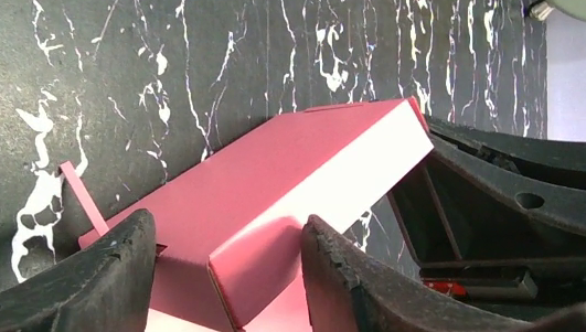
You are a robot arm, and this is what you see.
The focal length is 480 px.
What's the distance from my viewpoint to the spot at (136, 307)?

About 11.4 cm from the camera.

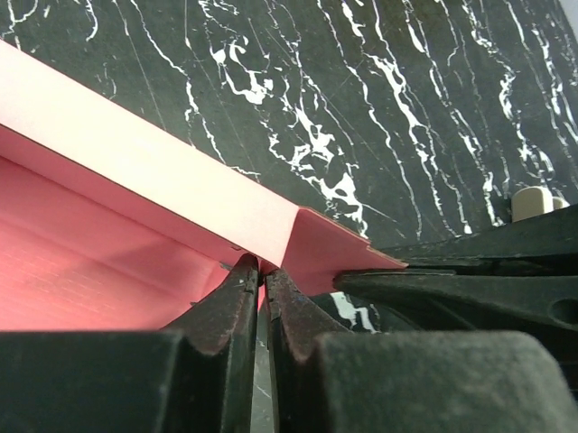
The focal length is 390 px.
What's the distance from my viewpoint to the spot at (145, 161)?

About 11.2 cm from the camera.

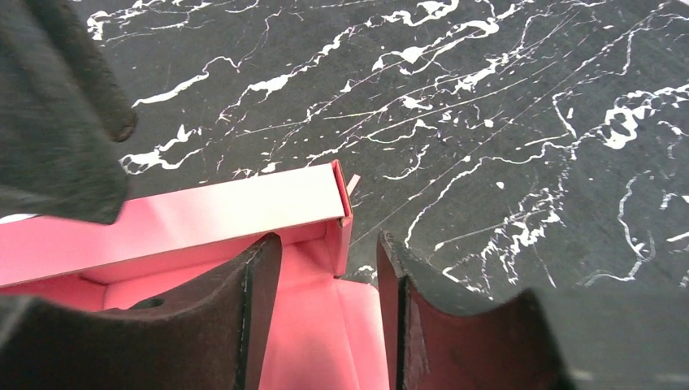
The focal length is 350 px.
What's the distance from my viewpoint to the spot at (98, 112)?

About 12.3 cm from the camera.

